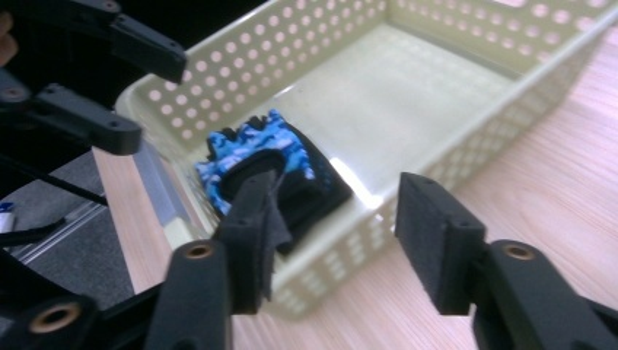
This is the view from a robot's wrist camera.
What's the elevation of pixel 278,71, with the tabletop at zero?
0.021 m.
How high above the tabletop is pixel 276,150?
0.026 m.
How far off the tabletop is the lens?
0.210 m.
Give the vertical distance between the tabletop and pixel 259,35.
0.062 m.
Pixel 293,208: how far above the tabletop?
0.017 m.
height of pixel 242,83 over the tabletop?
0.033 m.
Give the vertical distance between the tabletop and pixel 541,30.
0.037 m.
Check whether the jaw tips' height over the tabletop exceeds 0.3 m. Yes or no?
No.
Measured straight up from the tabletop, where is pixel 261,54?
0.046 m.
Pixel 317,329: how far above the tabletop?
0.000 m.
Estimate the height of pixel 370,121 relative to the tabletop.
0.000 m.
